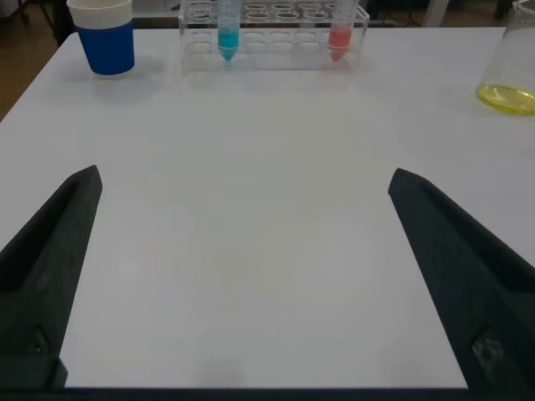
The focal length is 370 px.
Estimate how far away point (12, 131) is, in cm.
39.4
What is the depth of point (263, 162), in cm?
35.8
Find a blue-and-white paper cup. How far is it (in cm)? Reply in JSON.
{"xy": [106, 40], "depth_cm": 44.3}
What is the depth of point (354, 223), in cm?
30.1
